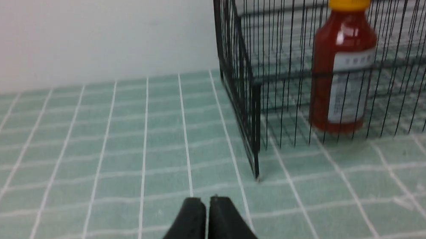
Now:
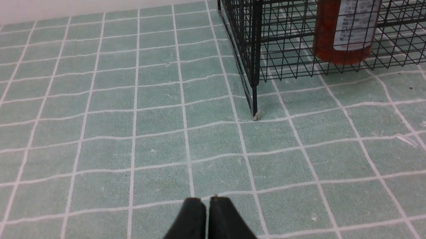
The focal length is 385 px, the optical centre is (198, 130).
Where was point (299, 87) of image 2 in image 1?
[299, 152]
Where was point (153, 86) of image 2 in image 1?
[160, 150]
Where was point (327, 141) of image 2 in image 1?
[326, 203]
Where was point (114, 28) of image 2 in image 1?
[124, 96]
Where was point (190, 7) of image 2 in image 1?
[195, 77]
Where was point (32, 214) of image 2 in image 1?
out of view
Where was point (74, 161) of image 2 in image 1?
[85, 222]
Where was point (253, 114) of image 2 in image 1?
[255, 177]
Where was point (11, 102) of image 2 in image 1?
[26, 166]
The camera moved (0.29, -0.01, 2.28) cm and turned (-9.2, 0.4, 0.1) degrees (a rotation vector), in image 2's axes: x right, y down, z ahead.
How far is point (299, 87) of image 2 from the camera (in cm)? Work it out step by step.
Same point in image 1: (299, 152)
Lens distortion: small
Without the rotation = (299, 152) rotated by (9.2, -0.4, -0.1) degrees = (296, 90)
Disparity in x = 296 − 299 = -3 px, too small to triangulate
Depth by eye ≈ 39.8 cm
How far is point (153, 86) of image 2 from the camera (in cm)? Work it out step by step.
Same point in image 1: (160, 150)
Lens distortion: small
Without the rotation = (160, 150) rotated by (9.2, -0.4, -0.1) degrees = (157, 88)
Disparity in x = 157 − 153 = 4 px, too small to triangulate
Depth by eye ≈ 41.3 cm
